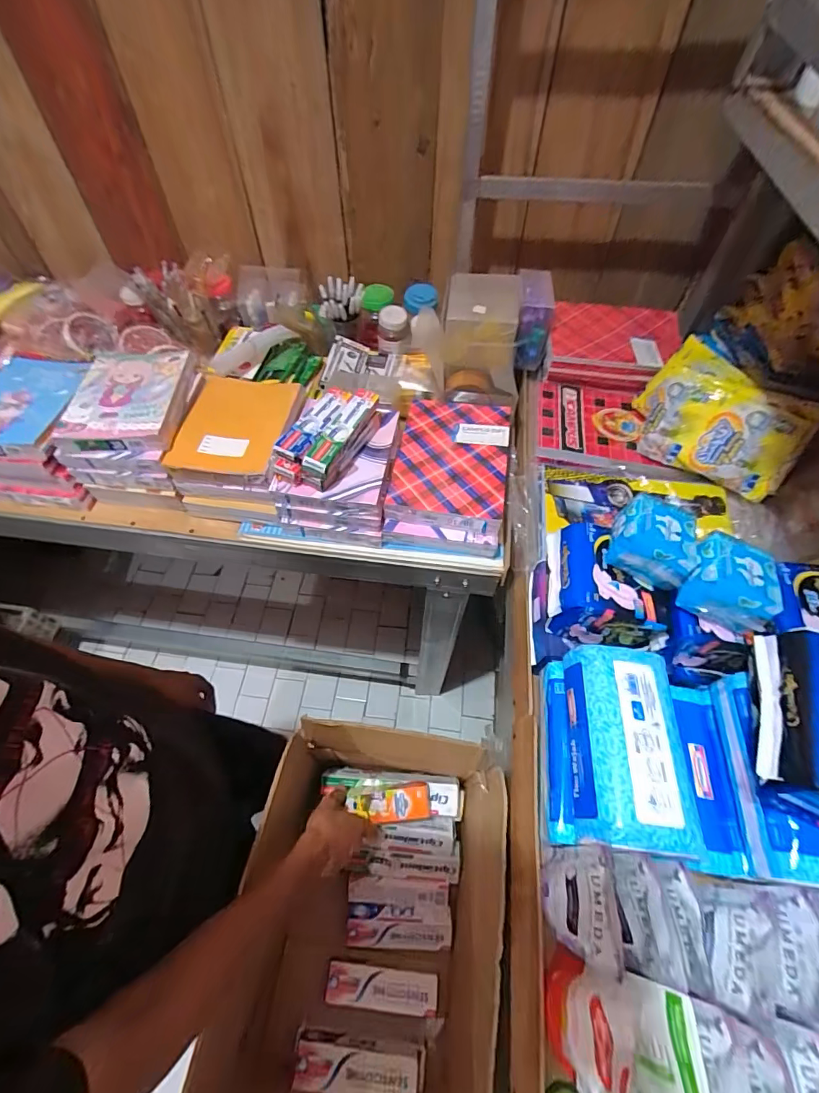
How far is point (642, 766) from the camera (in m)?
0.427
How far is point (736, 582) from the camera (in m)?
0.454
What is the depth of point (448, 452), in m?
0.705
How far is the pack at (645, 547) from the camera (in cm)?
50.7
